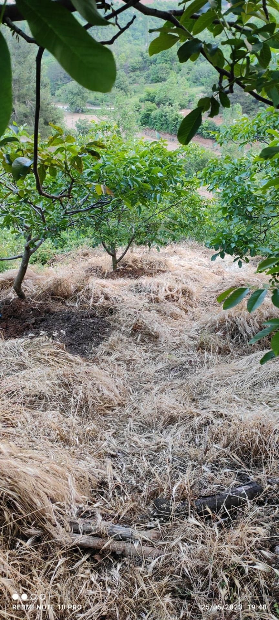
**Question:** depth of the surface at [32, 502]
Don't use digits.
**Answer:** two hundred twelve centimetres

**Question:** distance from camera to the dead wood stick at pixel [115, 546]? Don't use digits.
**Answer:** two hundred four centimetres

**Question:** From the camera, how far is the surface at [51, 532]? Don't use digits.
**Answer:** two hundred five centimetres

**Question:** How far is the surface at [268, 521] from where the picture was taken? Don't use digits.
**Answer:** two hundred thirteen centimetres

